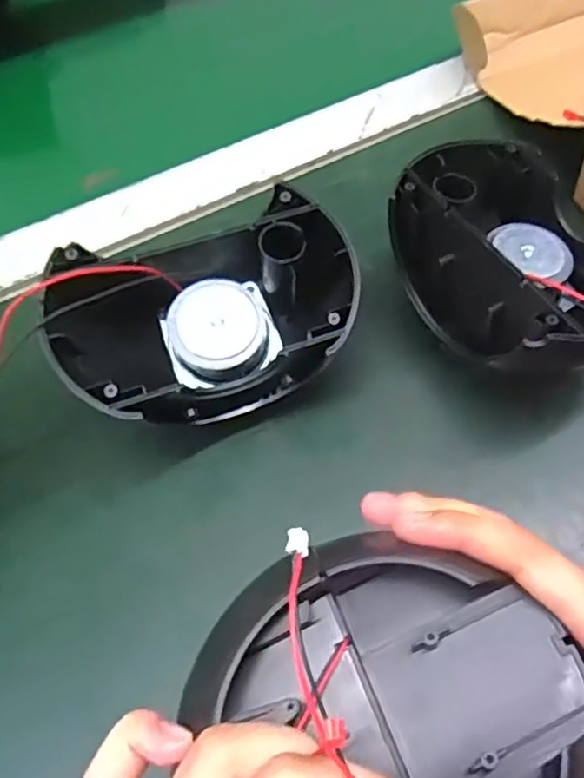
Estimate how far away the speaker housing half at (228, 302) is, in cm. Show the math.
Endpoints: (63, 384), (354, 253)
Real span ~ 15.3 cm
Apparent span = sqrt((354 - 63)**2 + (384 - 253)**2) = 319 px
Focal length ~ 640 px
Depth = focal length * real span / apparent span = 640 * 15.3 / 319 = 30.7 cm
